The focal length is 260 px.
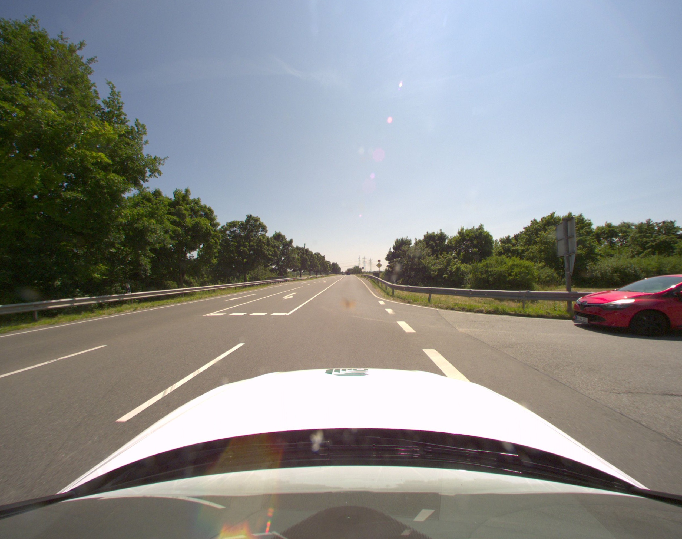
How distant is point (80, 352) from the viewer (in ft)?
17.6

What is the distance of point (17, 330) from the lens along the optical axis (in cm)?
804

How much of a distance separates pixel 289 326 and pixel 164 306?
31.6 ft

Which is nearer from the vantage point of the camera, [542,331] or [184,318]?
[542,331]

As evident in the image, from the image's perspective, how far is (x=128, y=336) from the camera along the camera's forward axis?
22.3 ft

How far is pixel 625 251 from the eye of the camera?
1494 inches

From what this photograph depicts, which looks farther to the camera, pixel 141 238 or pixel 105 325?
pixel 141 238

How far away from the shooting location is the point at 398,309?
423 inches

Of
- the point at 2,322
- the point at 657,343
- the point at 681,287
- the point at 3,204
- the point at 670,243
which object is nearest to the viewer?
the point at 657,343

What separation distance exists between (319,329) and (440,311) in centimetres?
558

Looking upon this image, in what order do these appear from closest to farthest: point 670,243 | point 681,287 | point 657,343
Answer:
point 657,343
point 681,287
point 670,243

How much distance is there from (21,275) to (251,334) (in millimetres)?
11286

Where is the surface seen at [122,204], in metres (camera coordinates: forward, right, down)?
(11.04, -9.09, -2.69)

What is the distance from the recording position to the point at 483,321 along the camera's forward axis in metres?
8.07

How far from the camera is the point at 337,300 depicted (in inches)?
584

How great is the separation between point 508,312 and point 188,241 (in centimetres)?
1925

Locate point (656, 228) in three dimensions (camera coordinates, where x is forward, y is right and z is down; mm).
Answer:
(38691, 47205, -6046)

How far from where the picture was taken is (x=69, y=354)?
16.9ft

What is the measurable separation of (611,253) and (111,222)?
59.4m

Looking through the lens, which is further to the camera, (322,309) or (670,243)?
(670,243)

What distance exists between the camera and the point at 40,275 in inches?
444

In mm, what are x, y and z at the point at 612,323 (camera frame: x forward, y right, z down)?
(6227, 6525, 1284)

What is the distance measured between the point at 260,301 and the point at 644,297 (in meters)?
14.5
